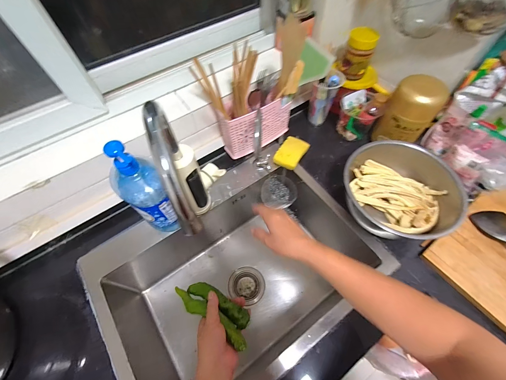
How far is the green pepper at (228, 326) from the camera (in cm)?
43.3
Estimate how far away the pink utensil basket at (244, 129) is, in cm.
63.4
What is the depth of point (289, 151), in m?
0.680
